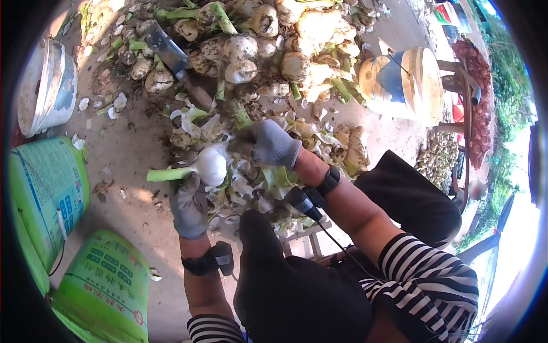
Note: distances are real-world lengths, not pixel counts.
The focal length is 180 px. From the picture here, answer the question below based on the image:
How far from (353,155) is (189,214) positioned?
488 millimetres

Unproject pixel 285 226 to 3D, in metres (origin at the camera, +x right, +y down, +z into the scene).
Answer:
(0.029, 0.186, 0.515)

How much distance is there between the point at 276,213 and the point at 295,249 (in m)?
0.24

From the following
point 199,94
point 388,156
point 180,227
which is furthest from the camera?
point 388,156

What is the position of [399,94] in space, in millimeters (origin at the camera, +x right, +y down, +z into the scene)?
(363, -209, 387)

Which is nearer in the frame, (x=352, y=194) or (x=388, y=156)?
(x=352, y=194)

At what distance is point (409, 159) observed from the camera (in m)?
0.83

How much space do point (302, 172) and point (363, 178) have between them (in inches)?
11.81

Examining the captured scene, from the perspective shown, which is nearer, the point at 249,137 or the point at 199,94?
the point at 249,137

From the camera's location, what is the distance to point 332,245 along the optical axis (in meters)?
0.71

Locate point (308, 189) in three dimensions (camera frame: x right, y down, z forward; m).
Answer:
(0.055, 0.040, 0.288)

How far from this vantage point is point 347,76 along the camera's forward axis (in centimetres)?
35.6

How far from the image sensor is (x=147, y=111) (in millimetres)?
317

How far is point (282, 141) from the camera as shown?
0.28 meters

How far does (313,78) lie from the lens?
35.5 centimetres

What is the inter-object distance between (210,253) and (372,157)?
0.68 meters

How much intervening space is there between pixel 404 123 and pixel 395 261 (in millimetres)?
817

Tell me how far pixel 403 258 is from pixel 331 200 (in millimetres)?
159

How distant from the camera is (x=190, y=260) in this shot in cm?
25.0

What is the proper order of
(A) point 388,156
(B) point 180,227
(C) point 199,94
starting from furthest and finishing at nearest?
1. (A) point 388,156
2. (C) point 199,94
3. (B) point 180,227

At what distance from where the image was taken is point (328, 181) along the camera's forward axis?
279mm

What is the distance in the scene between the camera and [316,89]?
0.39 m

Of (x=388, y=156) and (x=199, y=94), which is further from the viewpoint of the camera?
(x=388, y=156)
